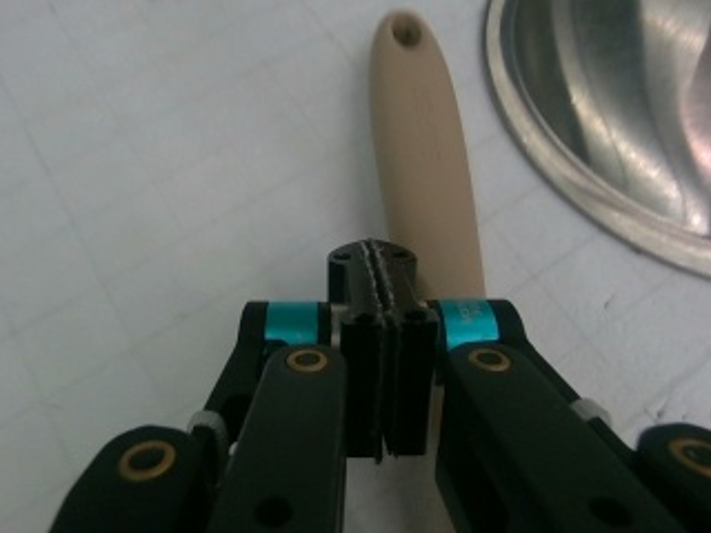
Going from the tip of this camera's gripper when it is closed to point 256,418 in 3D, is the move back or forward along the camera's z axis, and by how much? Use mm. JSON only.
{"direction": "back", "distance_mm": 56}

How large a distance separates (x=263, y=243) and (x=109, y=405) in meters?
0.054

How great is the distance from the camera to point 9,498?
100mm

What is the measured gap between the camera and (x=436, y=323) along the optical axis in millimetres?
76

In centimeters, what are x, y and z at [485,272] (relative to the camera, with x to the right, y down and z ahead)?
(3.3, 0.1, 12.9)

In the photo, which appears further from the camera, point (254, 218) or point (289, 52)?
point (289, 52)

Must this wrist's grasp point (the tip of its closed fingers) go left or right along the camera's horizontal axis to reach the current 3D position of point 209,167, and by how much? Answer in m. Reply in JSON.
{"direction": "left", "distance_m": 0.041}

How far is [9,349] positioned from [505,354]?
11.4 centimetres

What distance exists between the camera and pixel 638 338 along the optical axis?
0.126 metres

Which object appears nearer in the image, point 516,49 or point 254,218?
point 254,218

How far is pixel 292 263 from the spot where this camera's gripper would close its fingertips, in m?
0.022

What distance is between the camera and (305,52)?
150mm

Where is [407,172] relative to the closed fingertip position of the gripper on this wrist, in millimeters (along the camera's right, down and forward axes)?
(13, -30, 10)

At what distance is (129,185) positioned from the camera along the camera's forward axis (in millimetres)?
129

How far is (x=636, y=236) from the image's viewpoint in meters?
0.133

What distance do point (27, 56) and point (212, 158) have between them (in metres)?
0.071

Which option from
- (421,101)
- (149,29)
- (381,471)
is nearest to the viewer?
(381,471)

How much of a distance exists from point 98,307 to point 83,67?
78 millimetres

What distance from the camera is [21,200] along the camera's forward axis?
0.125 metres

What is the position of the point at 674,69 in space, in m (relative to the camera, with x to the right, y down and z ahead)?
(0.093, -0.057, 0.147)

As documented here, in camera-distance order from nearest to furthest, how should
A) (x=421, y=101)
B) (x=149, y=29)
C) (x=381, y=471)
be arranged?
(x=381, y=471), (x=421, y=101), (x=149, y=29)

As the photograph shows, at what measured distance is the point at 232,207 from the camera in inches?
5.09

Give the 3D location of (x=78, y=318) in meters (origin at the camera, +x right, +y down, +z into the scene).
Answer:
(-0.069, 0.013, 0.115)

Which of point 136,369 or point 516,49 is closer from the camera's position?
point 136,369

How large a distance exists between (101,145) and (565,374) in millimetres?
138

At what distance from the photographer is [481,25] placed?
0.522 feet
